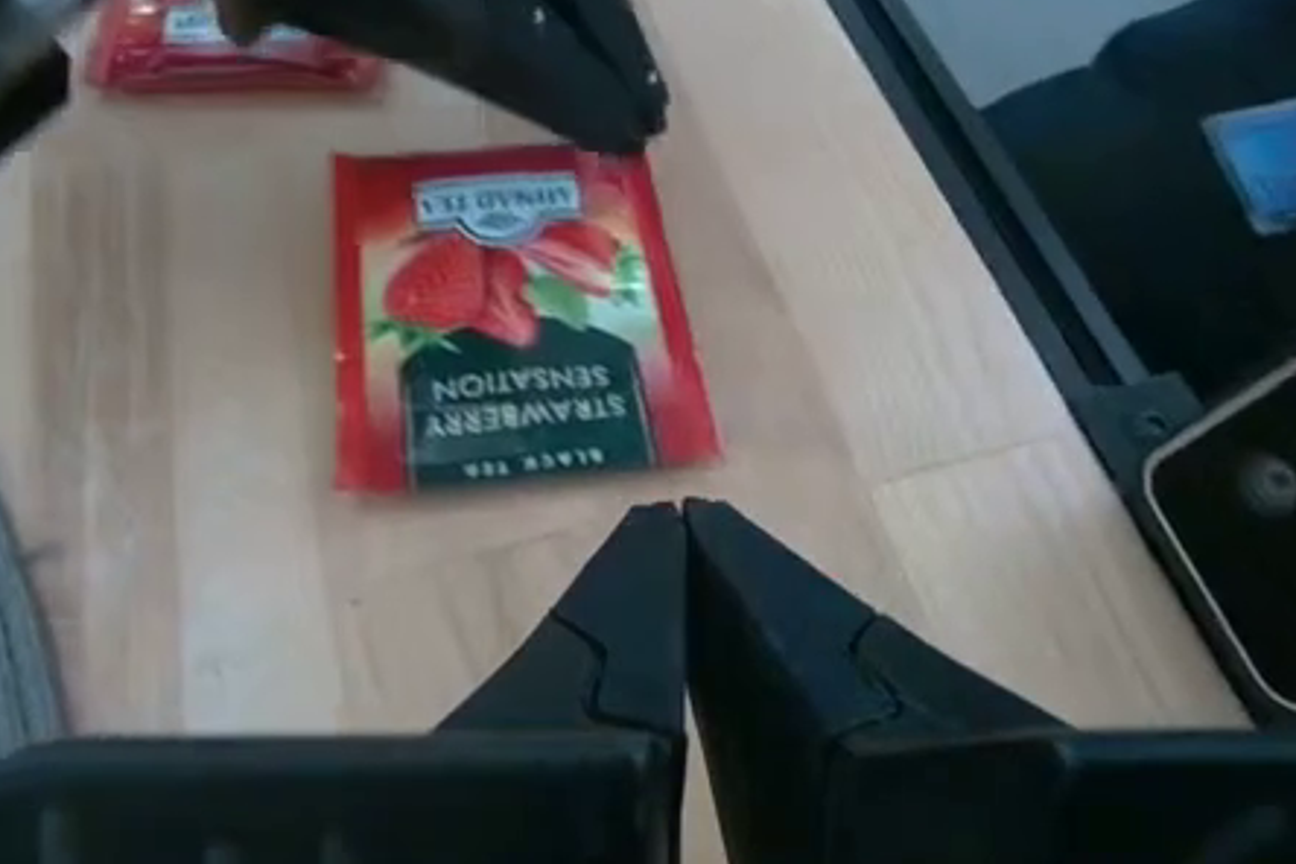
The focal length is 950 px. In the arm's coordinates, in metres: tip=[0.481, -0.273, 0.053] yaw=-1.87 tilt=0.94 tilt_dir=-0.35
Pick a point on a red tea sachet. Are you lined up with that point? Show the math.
Red tea sachet: pixel (512, 337)
Where the gripper would land if lowered straight down: (624, 655)
Error right in the image: about -0.021 m
Error up in the image: about 0.058 m
Image right, in the arm's axes = (cos(yaw), sin(yaw)) = (cos(-1.87), sin(-1.87)) = (-0.295, -0.956)
Image up, in the arm's axes = (-sin(yaw), cos(yaw)) = (0.956, -0.295)
Move = error right * image right + error up * image up = -0.021 * (-0.295, -0.956) + 0.058 * (0.956, -0.295) = (0.062, 0.003) m
New position = tip + move = (0.481, -0.273) + (0.062, 0.003) = (0.543, -0.270) m
Distance to move = sqrt(0.062^2 + 0.003^2) = 0.062 m
Lined up (within 0.02 m)? 0.062 >= 0.02, so no
